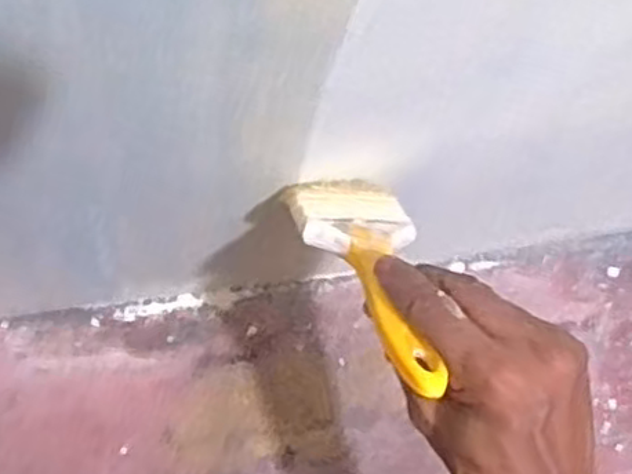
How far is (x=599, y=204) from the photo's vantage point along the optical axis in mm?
721

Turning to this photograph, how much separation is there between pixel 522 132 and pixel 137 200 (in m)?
0.219

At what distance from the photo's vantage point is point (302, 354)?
69.7cm

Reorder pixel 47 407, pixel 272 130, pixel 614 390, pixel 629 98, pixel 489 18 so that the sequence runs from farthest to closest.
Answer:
pixel 614 390 → pixel 47 407 → pixel 629 98 → pixel 272 130 → pixel 489 18

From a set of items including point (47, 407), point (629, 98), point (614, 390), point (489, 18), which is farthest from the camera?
point (614, 390)

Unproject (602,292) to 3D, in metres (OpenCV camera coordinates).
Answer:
(0.240, 0.047, 0.757)

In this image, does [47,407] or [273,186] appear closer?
[273,186]

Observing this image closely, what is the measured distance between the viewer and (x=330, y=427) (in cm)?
68.2

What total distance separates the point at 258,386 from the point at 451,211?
20.2 centimetres

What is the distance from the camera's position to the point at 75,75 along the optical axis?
0.343 metres

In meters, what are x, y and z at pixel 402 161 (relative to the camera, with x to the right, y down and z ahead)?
(0.049, -0.043, 0.507)

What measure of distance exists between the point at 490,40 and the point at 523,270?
40.0 cm

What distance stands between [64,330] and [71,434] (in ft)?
0.269

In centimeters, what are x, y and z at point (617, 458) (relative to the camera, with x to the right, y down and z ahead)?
(23.9, 17.7, 71.4)

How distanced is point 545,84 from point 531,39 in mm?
53

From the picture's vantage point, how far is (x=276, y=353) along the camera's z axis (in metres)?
0.693

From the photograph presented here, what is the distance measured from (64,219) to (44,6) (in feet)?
0.706

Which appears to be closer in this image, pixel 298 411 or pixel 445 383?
pixel 445 383

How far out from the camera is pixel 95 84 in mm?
353

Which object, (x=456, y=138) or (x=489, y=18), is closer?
(x=489, y=18)

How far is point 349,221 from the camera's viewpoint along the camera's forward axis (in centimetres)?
46.3

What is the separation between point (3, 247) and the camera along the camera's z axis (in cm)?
52.0

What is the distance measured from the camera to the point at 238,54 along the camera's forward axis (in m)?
0.352
